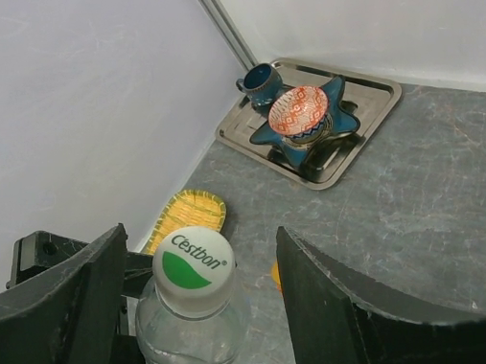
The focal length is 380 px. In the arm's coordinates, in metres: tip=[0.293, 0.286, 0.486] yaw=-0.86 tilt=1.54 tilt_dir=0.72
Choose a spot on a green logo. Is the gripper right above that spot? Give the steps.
Green logo: pixel (181, 273)
Going straight down, the gripper lands at: (202, 235)
Offset right in the image: about -0.007 m
Offset up in the image: about -0.015 m
Image right, in the arm's axes = (cos(yaw), sin(yaw)) = (cos(-0.86), sin(-0.86)) = (0.652, -0.758)
Image up, in the arm's axes = (-sin(yaw), cos(yaw)) = (0.758, 0.652)
Move = offset right * image right + offset up * image up = -0.007 * (0.652, -0.758) + (-0.015) * (0.758, 0.652) = (-0.016, -0.004) m
Target = tip + move = (0.293, 0.286) + (-0.016, -0.004) = (0.277, 0.282) m
Length of the move = sqrt((-0.016)^2 + (-0.004)^2) = 0.016 m
Lined up (within 0.02 m)? 0.016 < 0.02, so yes
